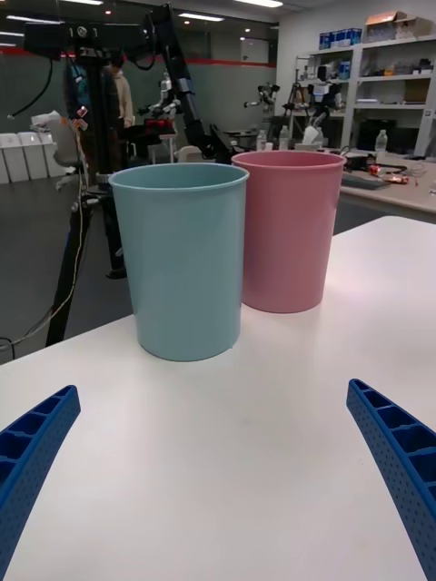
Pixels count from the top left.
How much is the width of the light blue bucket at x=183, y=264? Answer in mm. 145 millimetres
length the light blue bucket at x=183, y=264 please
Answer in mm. 268 millimetres
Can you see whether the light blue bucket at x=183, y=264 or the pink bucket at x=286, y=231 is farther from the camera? the pink bucket
